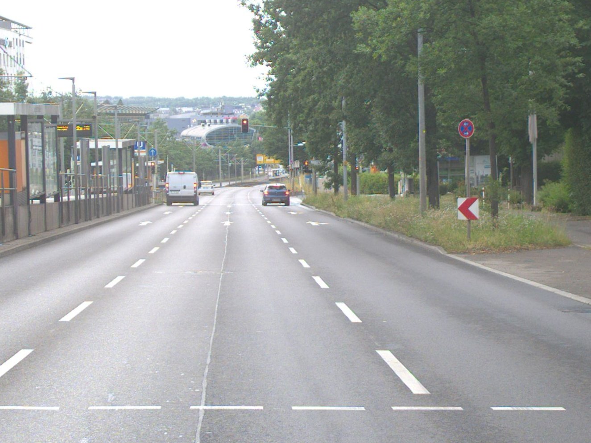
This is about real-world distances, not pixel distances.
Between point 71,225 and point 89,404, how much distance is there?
1469 inches

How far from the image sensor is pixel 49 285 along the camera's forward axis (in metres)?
23.7

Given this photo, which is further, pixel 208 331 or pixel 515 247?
pixel 515 247

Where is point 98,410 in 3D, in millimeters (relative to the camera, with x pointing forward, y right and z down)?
(10600, -1369, 1305)

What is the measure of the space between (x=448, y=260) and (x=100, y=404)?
20.8m

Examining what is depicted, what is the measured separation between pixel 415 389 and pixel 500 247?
2294 centimetres

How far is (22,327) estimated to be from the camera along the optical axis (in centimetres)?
1663

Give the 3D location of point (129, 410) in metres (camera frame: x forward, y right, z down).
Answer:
(10.61, -1.15, 1.31)

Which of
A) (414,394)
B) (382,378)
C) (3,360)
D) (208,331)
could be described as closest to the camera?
(414,394)

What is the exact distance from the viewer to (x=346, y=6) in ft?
144

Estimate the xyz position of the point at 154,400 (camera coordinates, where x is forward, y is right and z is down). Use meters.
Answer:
(11.03, -1.02, 1.29)

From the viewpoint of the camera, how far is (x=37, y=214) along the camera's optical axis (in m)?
40.1

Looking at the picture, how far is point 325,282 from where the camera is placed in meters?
24.9

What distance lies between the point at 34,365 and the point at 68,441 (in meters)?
3.96

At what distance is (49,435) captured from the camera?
9662mm

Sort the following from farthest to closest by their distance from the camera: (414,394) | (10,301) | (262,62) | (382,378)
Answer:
1. (262,62)
2. (10,301)
3. (382,378)
4. (414,394)

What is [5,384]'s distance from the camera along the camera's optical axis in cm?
1193

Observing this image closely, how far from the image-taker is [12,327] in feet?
54.5

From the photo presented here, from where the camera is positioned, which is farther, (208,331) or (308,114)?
(308,114)

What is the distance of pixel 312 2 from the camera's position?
45156 millimetres

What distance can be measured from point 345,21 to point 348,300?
25891mm

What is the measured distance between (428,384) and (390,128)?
46.3m

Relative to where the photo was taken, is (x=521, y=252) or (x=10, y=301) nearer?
(x=10, y=301)
